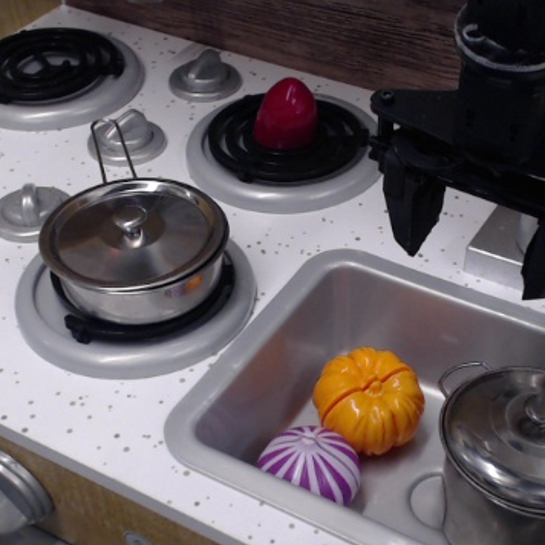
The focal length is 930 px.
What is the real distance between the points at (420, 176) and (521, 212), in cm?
4.1
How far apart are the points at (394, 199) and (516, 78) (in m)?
0.087
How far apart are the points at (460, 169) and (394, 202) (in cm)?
3.1
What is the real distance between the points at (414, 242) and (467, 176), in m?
0.044
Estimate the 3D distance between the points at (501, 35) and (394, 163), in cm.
7.4
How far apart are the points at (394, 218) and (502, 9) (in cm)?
10.9
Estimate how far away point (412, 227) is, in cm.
38.0
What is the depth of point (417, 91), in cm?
35.6
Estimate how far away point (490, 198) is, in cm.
35.8
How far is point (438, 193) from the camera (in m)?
0.394
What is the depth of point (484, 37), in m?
0.301
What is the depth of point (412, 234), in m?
0.385
